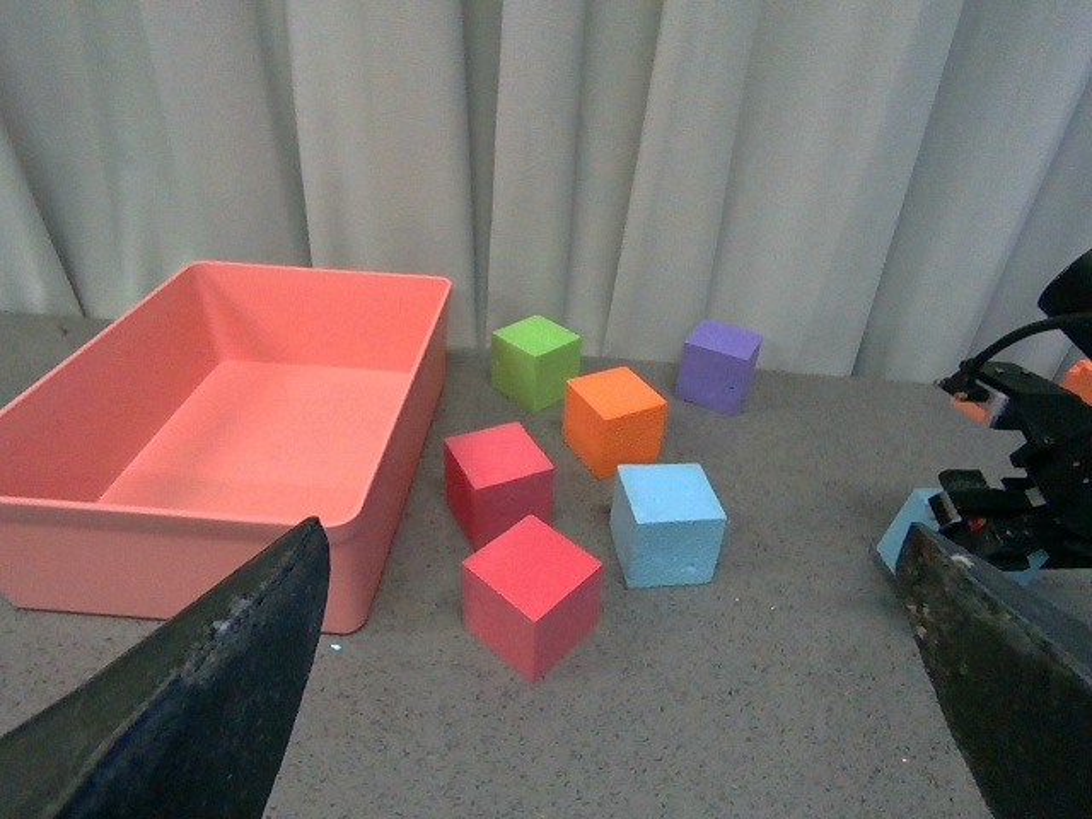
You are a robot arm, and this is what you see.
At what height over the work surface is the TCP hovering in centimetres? To bring its tips level with the work surface, the hand must descend 27.0cm.
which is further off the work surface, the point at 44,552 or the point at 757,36 The one that's higher is the point at 757,36.
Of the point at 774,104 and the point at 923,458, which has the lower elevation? The one that's lower is the point at 923,458.
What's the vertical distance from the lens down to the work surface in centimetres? The camera is 34.3cm above the work surface.
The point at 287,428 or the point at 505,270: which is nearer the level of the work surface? The one that's lower is the point at 287,428.
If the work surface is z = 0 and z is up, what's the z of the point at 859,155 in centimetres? Measured up from the work surface, the point at 859,155 is at 22.7cm.
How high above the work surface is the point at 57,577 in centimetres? Relative to the work surface, the height of the point at 57,577 is 3.5cm.
